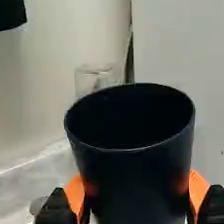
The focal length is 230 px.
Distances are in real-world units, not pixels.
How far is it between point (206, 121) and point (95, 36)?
0.255 m

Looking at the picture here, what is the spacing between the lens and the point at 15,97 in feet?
1.335

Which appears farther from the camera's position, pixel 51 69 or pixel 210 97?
pixel 51 69

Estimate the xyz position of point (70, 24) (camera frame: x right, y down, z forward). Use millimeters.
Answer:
(-67, -145, 416)

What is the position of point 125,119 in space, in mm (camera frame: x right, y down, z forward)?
(11, 6, 184)

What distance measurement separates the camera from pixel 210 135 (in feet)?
1.043

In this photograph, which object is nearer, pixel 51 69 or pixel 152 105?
pixel 152 105

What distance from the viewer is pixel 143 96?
177 mm

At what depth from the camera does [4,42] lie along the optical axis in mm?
374

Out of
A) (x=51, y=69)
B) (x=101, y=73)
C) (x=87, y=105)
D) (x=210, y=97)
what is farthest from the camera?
(x=51, y=69)

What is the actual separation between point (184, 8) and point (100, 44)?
0.188 m

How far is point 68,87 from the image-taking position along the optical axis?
0.449 meters

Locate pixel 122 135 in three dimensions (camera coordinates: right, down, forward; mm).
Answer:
(9, 19, 186)

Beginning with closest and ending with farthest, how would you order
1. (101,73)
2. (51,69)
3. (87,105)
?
(87,105) → (101,73) → (51,69)

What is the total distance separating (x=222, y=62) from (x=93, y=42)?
24.8 centimetres

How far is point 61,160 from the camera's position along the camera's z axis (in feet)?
1.519

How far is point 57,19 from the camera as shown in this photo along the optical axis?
402mm

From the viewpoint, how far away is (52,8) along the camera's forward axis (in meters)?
0.393

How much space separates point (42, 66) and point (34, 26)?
2.42 inches

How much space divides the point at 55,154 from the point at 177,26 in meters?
0.310

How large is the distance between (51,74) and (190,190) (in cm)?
34.1

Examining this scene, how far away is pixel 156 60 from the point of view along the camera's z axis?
0.380m
